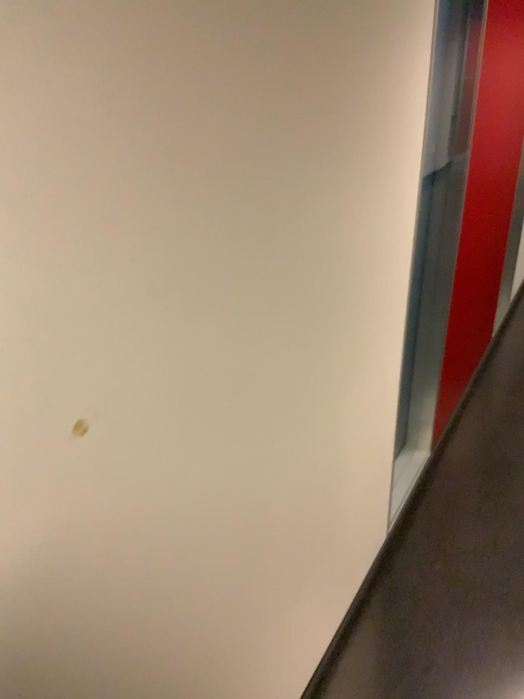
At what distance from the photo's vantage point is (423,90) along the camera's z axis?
3.86 feet

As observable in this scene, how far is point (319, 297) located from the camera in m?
0.94

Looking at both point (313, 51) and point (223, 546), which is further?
point (223, 546)

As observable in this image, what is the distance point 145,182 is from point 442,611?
149 centimetres

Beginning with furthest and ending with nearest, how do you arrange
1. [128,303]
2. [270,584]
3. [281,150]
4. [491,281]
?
[491,281] → [270,584] → [281,150] → [128,303]

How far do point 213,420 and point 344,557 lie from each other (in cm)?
80

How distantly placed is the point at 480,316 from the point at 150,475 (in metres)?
2.08

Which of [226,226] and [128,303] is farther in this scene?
[226,226]

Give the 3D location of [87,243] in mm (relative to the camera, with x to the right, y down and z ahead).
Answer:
(-146, -83, 493)

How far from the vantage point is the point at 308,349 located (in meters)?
0.95

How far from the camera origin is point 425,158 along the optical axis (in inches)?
63.4

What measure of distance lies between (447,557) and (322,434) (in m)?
0.95

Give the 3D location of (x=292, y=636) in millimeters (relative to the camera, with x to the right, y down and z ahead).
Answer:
(62, 586, 1170)

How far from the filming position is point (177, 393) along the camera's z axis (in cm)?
65

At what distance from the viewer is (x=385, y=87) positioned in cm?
101

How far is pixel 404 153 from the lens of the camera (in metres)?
1.17

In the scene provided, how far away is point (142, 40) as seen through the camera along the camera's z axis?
0.50 meters

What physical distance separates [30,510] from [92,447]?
8cm

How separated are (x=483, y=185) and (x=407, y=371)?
2.44 feet

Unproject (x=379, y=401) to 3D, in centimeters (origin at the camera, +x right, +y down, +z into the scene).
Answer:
(28, 14, 139)

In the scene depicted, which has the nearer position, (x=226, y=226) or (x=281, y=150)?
(x=226, y=226)

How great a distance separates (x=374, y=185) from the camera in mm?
1060

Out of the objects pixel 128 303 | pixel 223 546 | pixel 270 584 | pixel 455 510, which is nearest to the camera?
pixel 128 303
